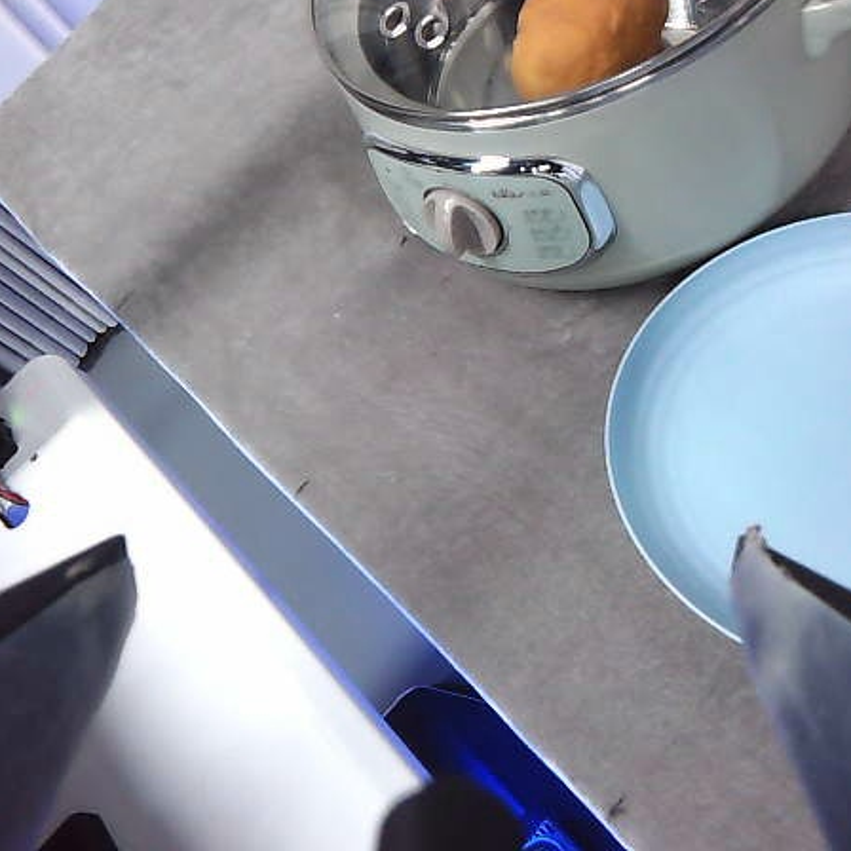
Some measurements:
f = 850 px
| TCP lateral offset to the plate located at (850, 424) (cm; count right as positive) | 17.2 |
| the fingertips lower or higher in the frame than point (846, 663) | higher |
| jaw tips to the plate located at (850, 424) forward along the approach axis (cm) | 21.2 |
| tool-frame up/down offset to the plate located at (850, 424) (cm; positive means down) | 6.9 |
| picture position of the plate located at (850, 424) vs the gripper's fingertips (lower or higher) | higher |
